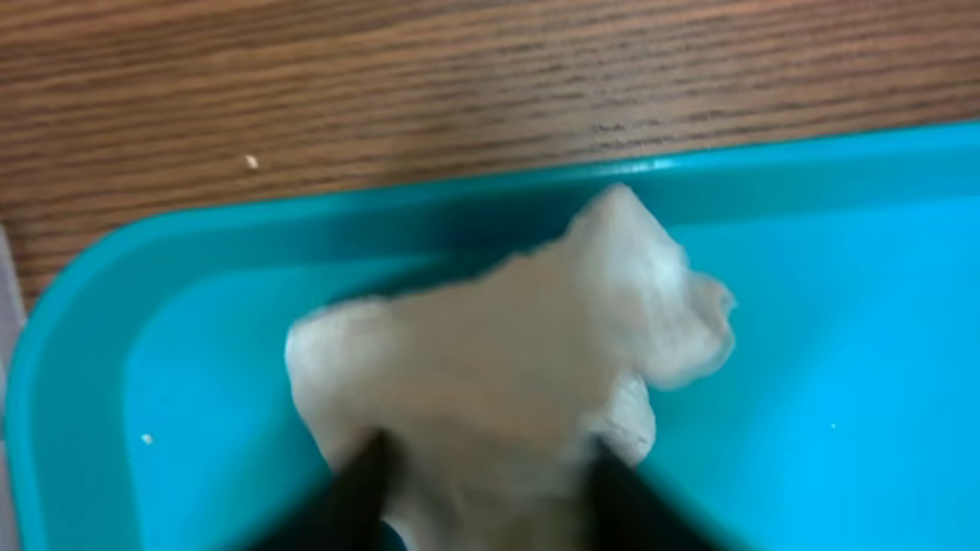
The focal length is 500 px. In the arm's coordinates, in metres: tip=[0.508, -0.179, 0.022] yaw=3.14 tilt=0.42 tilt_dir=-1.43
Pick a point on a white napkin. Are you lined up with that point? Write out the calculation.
White napkin: at (495, 365)
Where the gripper would land: (486, 452)
Gap right in the image: about 0.002 m
Gap up in the image: about 0.018 m
Image right, in the arm's axes = (cos(yaw), sin(yaw)) = (cos(3.14), sin(3.14)) = (-1.000, 0.002)
Image up, in the arm's axes = (-sin(yaw), cos(yaw)) = (-0.002, -1.000)
Move = gap right * image right + gap up * image up = 0.002 * (-1.000, 0.002) + 0.018 * (-0.002, -1.000) = (-0.002, -0.018) m
New position = tip + move = (0.508, -0.179) + (-0.002, -0.018) = (0.506, -0.197) m
Length of the move = sqrt((-0.002)^2 + (-0.018)^2) = 0.018 m
Lined up (within 0.02 m)? 0.018 < 0.02, so yes
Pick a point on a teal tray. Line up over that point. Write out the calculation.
Teal tray: at (818, 446)
Where the gripper would land: (486, 452)
Gap right in the image: about 0.075 m
Gap up in the image: about -0.006 m
Image right, in the arm's axes = (cos(yaw), sin(yaw)) = (cos(3.14), sin(3.14)) = (-1.000, 0.002)
Image up, in the arm's axes = (-sin(yaw), cos(yaw)) = (-0.002, -1.000)
Move = gap right * image right + gap up * image up = 0.075 * (-1.000, 0.002) + (-0.006) * (-0.002, -1.000) = (-0.075, 0.006) m
New position = tip + move = (0.508, -0.179) + (-0.075, 0.006) = (0.433, -0.173) m
Length of the move = sqrt((-0.075)^2 + 0.006^2) = 0.075 m
Lined up to begin with (within 0.02 m)? 0.075 >= 0.02, so no
